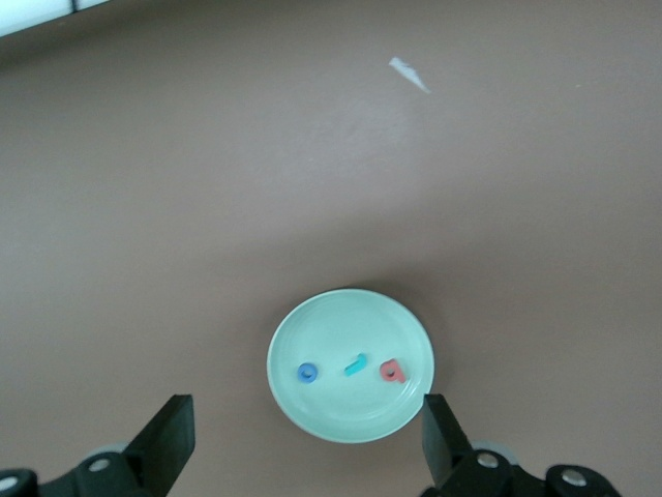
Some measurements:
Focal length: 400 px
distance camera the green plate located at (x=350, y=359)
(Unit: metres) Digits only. 0.495
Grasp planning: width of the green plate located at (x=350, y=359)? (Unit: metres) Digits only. 0.198
